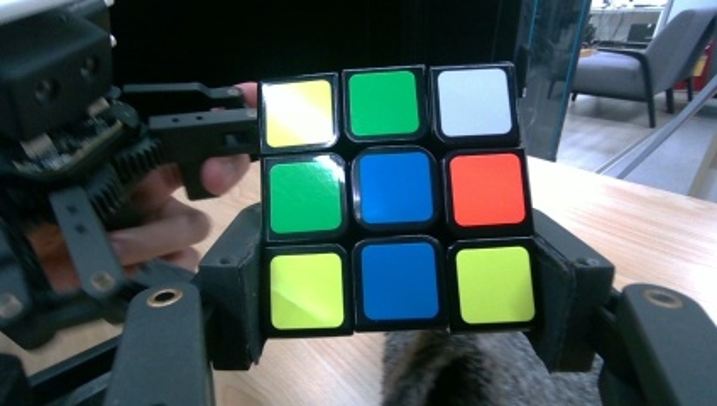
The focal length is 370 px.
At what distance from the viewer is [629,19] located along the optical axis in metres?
3.771

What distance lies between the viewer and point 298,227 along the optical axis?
0.251 ft

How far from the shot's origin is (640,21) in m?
3.705

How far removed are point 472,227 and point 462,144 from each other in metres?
0.018

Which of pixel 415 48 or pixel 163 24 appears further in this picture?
pixel 415 48

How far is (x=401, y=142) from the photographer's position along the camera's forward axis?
0.079m

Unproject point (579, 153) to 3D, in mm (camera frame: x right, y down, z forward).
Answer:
(1370, -306, 2258)

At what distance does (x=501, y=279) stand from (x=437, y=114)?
0.120ft

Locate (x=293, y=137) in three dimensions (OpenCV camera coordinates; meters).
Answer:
(-0.014, -0.014, 0.080)

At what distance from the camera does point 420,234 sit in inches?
3.01

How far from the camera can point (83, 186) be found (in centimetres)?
13.2

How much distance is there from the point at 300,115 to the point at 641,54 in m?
3.245

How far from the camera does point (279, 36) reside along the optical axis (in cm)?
115.1

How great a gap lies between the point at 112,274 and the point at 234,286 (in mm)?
78

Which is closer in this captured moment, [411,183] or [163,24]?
[411,183]

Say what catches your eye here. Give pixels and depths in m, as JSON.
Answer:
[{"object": "puzzle cube", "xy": [394, 198], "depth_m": 0.077}]

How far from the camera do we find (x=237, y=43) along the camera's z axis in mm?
1062

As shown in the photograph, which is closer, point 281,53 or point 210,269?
point 210,269
